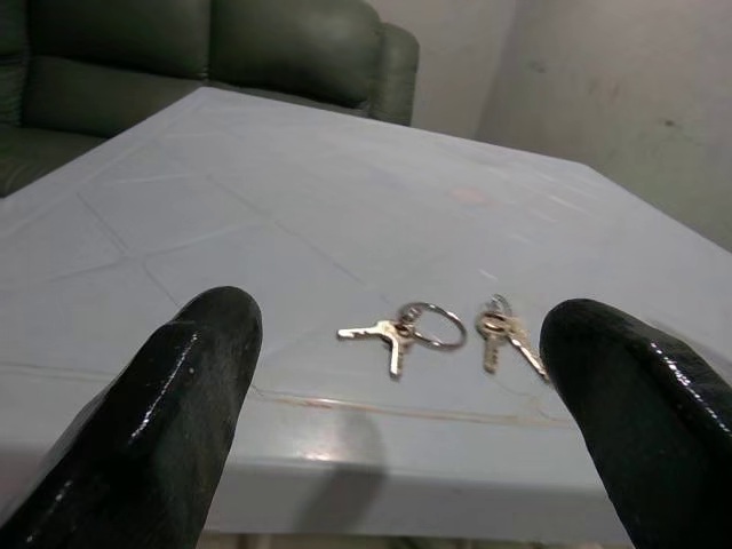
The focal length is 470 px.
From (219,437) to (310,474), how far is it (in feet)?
0.363

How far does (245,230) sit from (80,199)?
4.63 inches

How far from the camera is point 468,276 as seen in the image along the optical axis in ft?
1.183

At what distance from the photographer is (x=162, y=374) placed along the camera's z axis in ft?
0.216

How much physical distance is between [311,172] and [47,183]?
0.819 ft

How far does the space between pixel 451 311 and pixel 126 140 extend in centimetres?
38.3

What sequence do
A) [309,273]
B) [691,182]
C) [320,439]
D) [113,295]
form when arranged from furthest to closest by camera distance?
[691,182] > [309,273] > [113,295] > [320,439]

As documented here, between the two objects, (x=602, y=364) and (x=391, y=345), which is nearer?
(x=602, y=364)

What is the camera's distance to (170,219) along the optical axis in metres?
0.337

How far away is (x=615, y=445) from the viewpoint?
0.254 feet

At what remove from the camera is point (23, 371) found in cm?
18.7

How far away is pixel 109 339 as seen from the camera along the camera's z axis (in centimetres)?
21.4

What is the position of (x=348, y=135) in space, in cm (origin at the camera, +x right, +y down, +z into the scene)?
(-3.9, -21.8, 73.5)

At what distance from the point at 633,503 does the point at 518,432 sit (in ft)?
0.510

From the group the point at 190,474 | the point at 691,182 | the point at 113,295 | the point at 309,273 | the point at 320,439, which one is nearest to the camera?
the point at 190,474

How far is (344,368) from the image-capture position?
0.233m

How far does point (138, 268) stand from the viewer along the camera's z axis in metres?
0.271

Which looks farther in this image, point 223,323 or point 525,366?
point 525,366

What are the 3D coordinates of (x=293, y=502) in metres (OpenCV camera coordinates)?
(-0.031, 0.090, 0.183)

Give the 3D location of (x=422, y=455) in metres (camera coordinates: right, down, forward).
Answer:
(0.021, 0.077, 0.197)

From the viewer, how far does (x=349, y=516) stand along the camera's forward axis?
18.8 centimetres

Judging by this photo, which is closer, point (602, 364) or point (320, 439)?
point (602, 364)

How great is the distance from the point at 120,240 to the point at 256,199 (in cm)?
13.4
